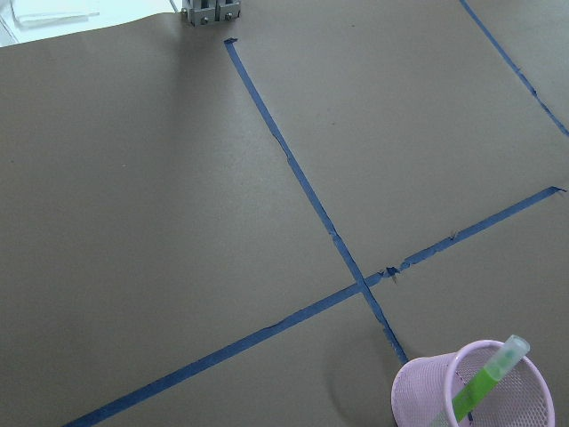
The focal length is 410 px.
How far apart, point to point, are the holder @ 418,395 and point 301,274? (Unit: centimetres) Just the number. 15
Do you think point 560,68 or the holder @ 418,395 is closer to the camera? holder @ 418,395
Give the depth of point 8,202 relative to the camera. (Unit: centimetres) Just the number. 38
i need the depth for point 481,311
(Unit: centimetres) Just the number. 44
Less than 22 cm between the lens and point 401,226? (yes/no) no
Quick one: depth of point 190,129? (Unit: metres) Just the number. 0.46
